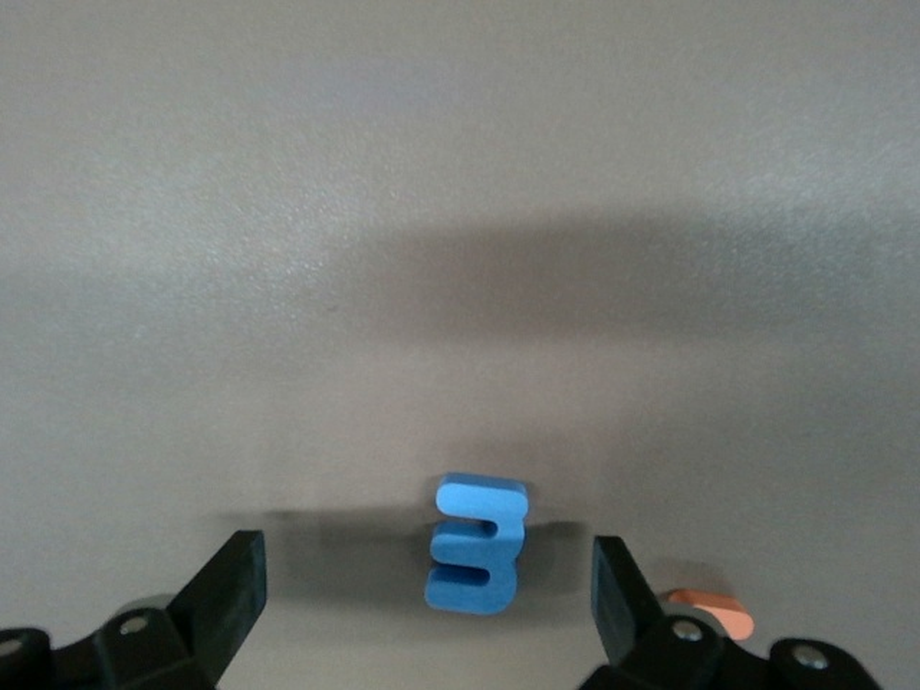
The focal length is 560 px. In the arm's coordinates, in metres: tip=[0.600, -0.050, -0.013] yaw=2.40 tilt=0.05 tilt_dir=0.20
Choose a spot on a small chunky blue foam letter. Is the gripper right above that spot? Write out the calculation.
Small chunky blue foam letter: pixel (475, 575)
Spot straight below the gripper: (429, 561)
Offset right in the picture ~ 0.014 m
Offset up in the picture ~ 0.001 m
Picture right, in the arm's axes = (cos(yaw), sin(yaw)) = (cos(2.40), sin(2.40)) = (-0.737, 0.675)
Picture up, in the arm's axes = (-sin(yaw), cos(yaw)) = (-0.675, -0.737)
Move = offset right * picture right + offset up * picture up = 0.014 * (-0.737, 0.675) + 0.001 * (-0.675, -0.737) = (-0.011, 0.009) m
New position = tip + move = (0.600, -0.050) + (-0.011, 0.009) = (0.589, -0.041) m
Distance to move = sqrt((-0.011)**2 + 0.009**2) = 0.014 m
Lined up (within 0.02 m)? 0.014 < 0.02, so yes
